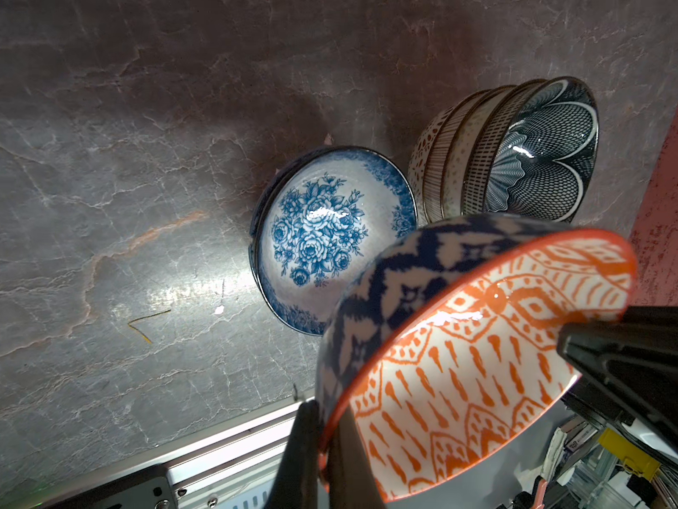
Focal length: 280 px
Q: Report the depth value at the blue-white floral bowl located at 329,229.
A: About 9.0 inches
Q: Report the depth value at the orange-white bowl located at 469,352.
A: About 5.8 inches
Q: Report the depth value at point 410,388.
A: About 5.8 inches
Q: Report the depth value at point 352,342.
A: About 2.8 inches
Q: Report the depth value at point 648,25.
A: About 14.8 inches
